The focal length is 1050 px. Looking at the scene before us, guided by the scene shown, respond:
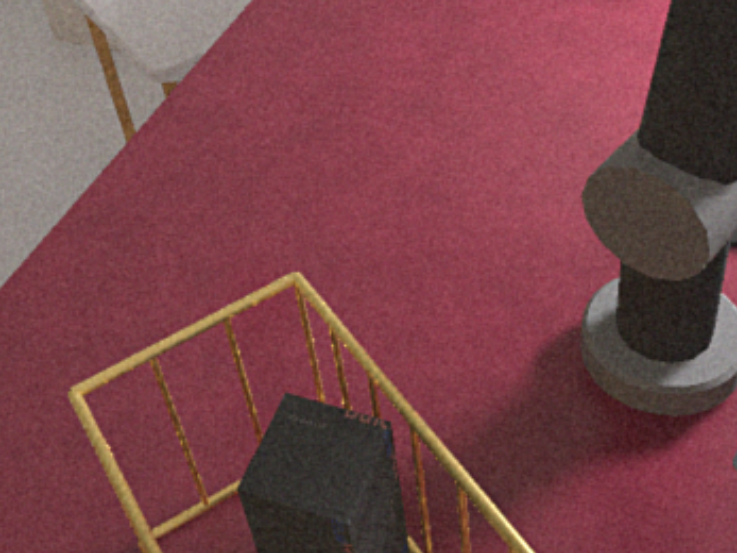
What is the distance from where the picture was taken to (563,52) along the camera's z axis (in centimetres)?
117.0

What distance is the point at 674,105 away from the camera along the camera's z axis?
2.173 feet

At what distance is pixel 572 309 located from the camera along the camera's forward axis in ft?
3.042

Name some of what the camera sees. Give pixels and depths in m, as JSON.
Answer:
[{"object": "box", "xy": [332, 532], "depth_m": 0.596}]

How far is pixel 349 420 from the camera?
2.056 feet

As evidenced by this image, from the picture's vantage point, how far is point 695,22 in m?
0.612

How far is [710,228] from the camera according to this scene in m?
0.693
